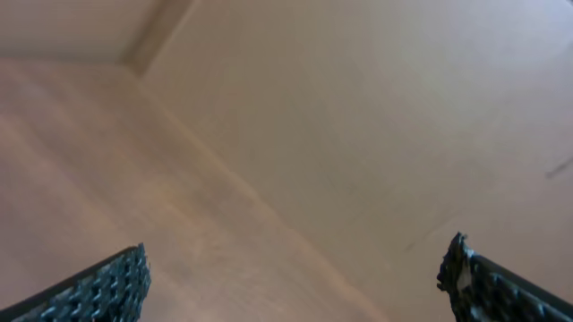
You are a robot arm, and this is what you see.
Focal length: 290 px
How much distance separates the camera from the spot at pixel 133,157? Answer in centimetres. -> Roughly 55.2 cm from the viewpoint.
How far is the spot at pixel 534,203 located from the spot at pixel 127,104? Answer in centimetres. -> About 95.1 cm, straight-line.
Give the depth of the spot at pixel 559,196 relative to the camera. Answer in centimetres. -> 64.1 cm or so.
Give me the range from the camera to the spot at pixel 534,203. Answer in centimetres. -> The camera is 65.4 cm from the spot at pixel 534,203.
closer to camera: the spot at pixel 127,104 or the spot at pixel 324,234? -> The spot at pixel 127,104 is nearer the lens.
